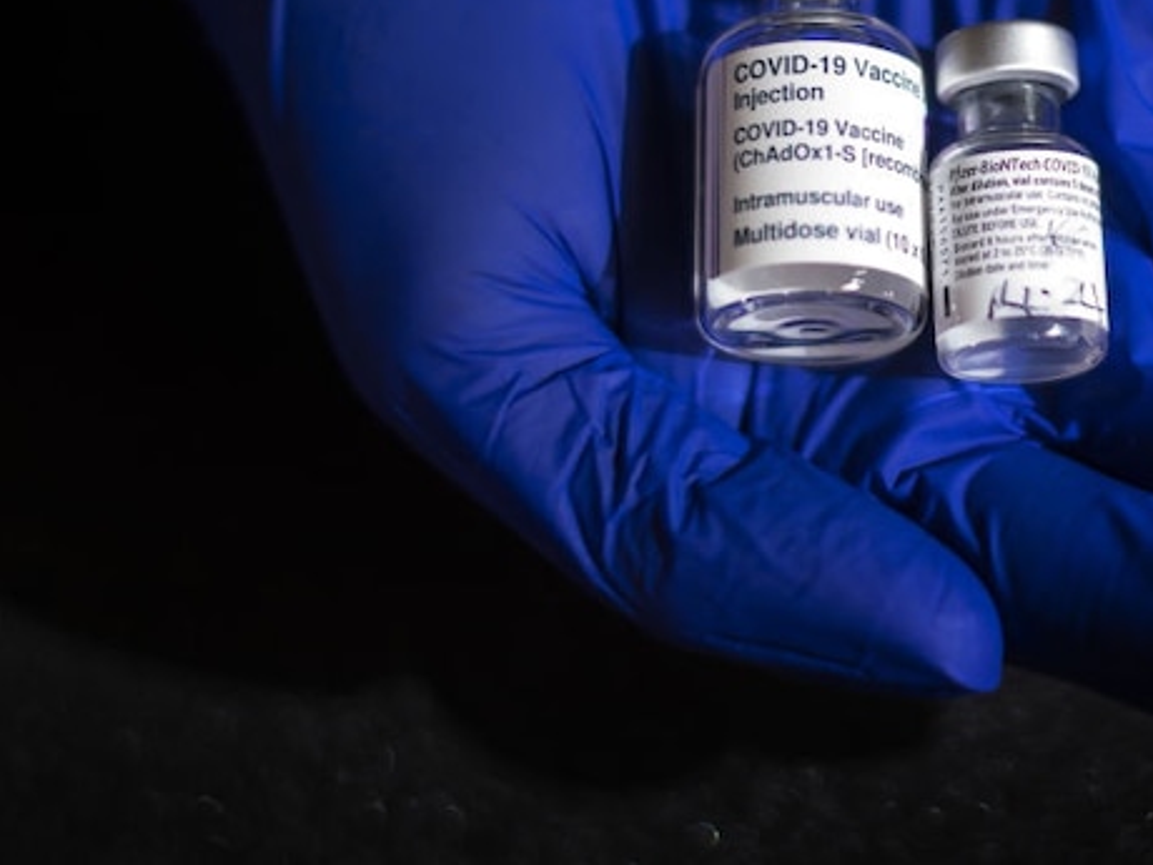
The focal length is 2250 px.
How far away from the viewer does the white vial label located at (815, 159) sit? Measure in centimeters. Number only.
20.5
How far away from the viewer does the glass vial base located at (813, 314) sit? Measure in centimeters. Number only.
21.2
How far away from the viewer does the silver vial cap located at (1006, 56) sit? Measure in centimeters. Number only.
22.0
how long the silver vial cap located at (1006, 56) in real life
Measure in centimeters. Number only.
1.4
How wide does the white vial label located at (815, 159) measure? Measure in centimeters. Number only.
2.0
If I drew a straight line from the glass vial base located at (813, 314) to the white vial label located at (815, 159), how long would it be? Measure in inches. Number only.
0.6
